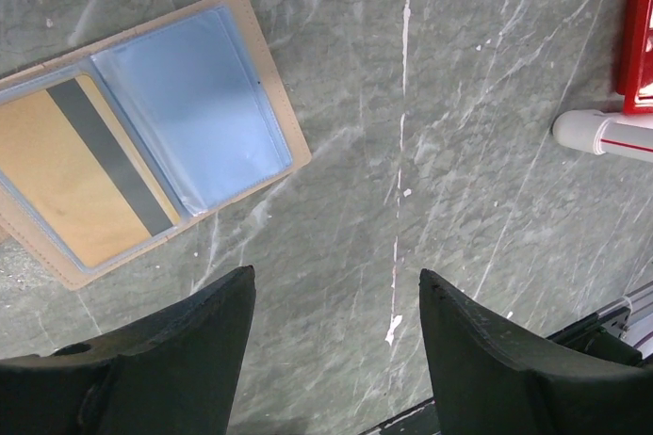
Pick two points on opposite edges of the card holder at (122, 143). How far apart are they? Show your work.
Real size ~ 15.0 cm
Edge pixels: (8, 197), (280, 83)
Apparent size = sqrt((280 - 8)**2 + (197 - 83)**2) = 295 px
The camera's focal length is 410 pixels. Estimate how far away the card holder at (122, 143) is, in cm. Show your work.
Depth = focal length * real size / apparent size = 410 * 15.0 / 295 = 20.8 cm
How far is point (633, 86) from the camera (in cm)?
39.1
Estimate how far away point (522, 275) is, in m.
0.460
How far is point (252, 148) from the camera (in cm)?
23.7
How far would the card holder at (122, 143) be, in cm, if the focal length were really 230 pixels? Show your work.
Depth = focal length * real size / apparent size = 230 * 15.0 / 295 = 11.7 cm
